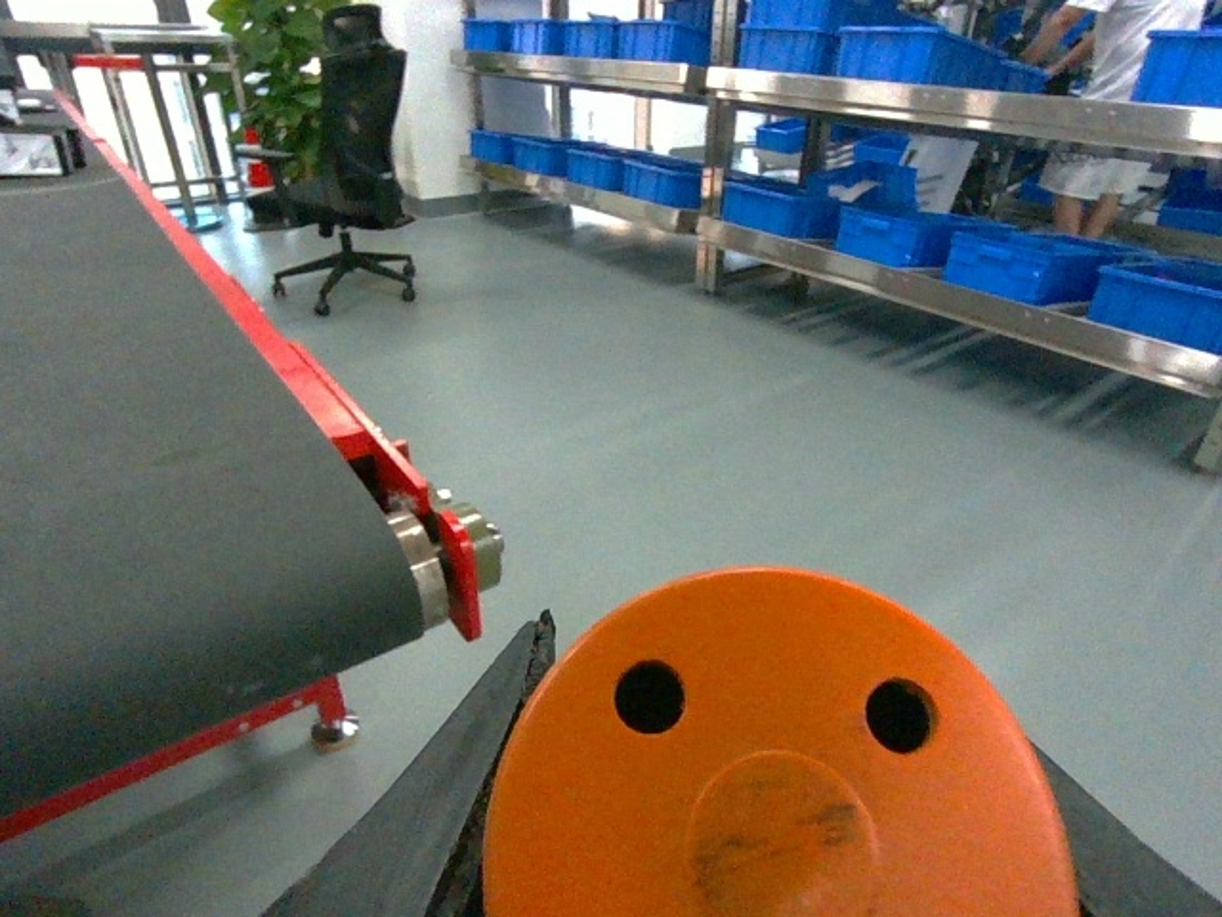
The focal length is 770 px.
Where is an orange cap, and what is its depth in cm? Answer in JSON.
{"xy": [774, 763], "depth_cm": 6.3}
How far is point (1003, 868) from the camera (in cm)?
6.1
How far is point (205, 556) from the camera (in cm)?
46.8
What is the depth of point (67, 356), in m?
0.732
